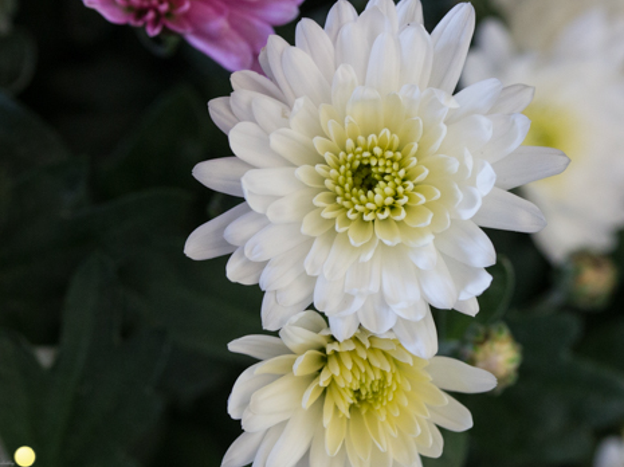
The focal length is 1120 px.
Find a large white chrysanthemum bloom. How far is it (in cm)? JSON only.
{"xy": [371, 173], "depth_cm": 18.5}
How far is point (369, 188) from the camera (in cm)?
18.6
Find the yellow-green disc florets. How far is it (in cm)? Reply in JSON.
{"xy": [371, 176], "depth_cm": 18.6}
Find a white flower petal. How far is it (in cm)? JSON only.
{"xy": [451, 46], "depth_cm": 17.8}
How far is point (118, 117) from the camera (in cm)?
28.6
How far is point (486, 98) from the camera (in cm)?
17.4
